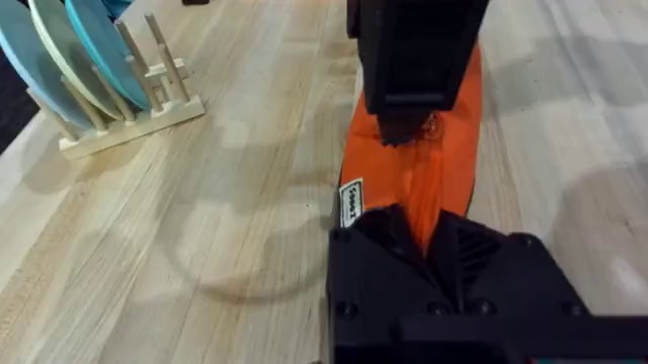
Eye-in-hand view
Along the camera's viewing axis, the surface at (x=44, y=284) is 259 mm out.
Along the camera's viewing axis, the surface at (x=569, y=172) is 300 mm out.
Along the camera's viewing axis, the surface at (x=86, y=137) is 324 mm out.
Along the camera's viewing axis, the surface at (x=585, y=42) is 406 mm out.
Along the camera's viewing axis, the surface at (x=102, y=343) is 234 mm out.
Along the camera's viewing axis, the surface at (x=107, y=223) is 288 mm out.
